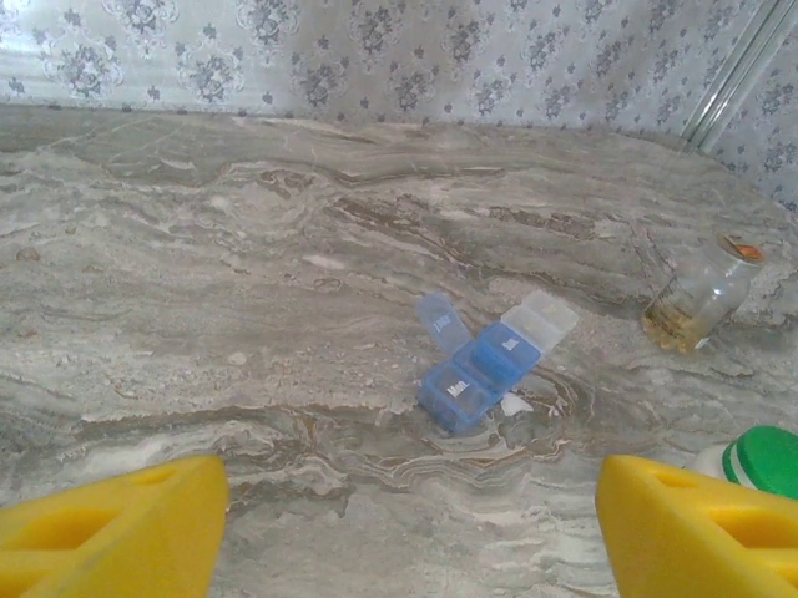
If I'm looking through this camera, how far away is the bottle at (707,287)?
353 millimetres
